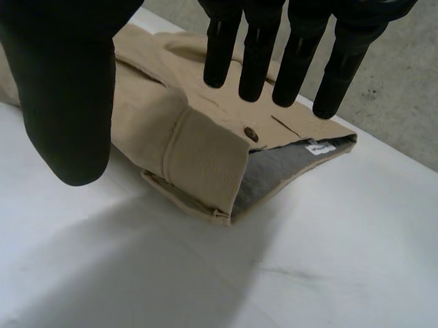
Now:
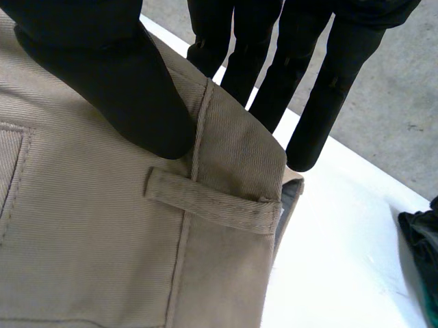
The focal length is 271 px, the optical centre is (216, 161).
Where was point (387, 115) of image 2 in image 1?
out of view
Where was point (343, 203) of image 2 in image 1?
[423, 215]
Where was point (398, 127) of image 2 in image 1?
out of view
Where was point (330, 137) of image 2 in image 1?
[388, 145]
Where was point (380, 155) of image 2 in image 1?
out of view
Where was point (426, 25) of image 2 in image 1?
out of view
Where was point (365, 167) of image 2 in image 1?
[436, 178]
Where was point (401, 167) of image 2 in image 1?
out of view
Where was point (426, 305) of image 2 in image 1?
out of view
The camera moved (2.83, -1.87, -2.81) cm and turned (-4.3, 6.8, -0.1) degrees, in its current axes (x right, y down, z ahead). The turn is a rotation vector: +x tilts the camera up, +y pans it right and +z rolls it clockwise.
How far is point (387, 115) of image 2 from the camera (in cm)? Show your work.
Match in image 1: out of view, so can't triangulate
Estimated depth ~ 56.3 cm
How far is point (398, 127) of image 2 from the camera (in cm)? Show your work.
Match in image 1: out of view, so can't triangulate
Estimated depth ~ 56.2 cm
